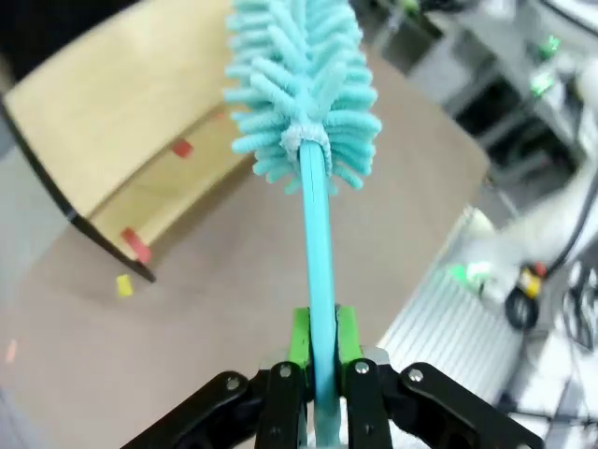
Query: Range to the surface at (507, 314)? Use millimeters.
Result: 876 millimeters
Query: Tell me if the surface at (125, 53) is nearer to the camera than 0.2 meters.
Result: no
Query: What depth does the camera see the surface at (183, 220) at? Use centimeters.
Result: 60.0 centimeters
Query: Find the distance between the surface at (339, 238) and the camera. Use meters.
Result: 0.663 meters
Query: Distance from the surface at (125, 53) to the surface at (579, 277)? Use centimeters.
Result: 131.4 centimeters
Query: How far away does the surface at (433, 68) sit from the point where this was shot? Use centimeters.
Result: 182.2 centimeters
